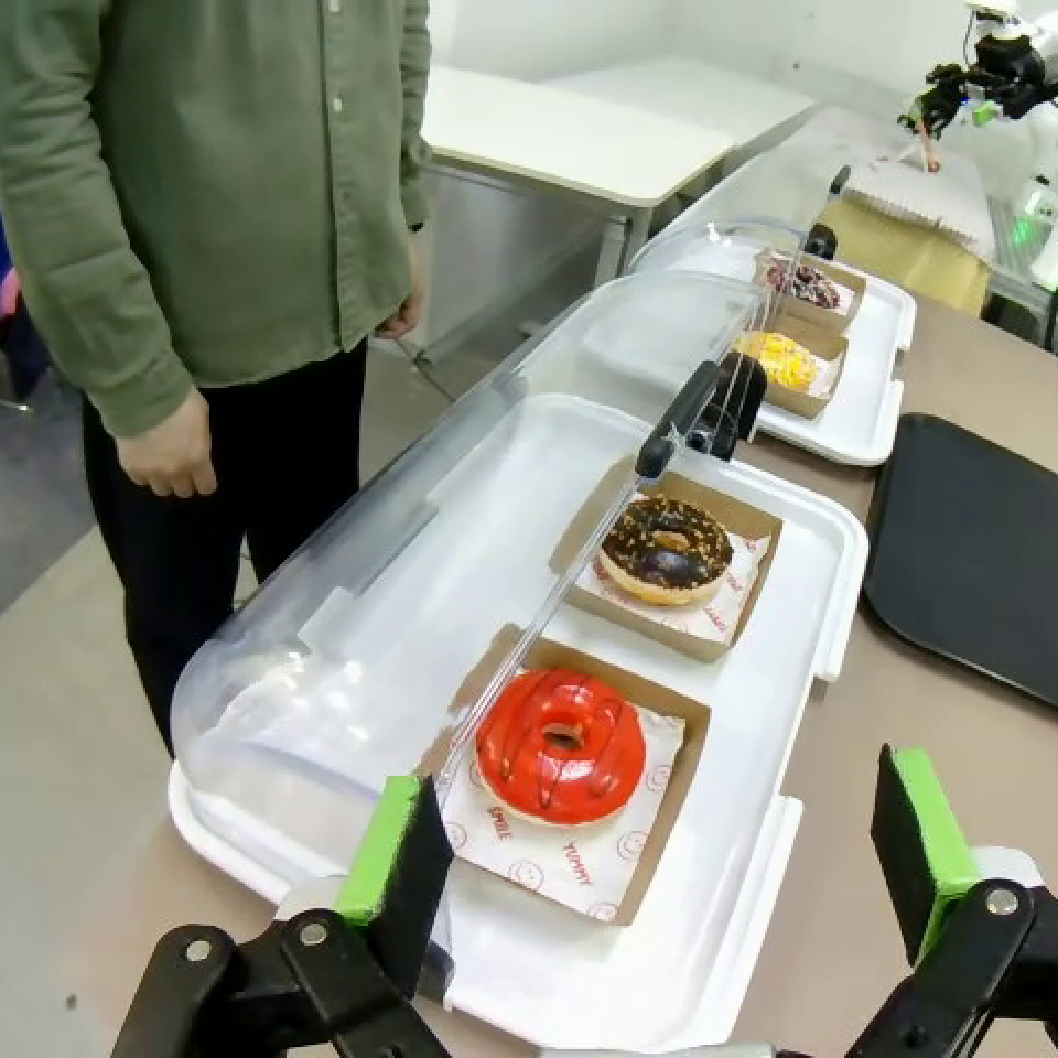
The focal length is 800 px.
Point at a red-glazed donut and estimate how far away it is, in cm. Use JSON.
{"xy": [560, 743], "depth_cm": 43.9}
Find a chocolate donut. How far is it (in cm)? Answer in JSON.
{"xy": [668, 552], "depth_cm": 53.5}
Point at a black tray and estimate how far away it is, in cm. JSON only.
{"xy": [997, 574], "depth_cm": 63.5}
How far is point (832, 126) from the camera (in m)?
2.120
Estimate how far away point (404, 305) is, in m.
0.842
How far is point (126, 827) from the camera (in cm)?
109.5
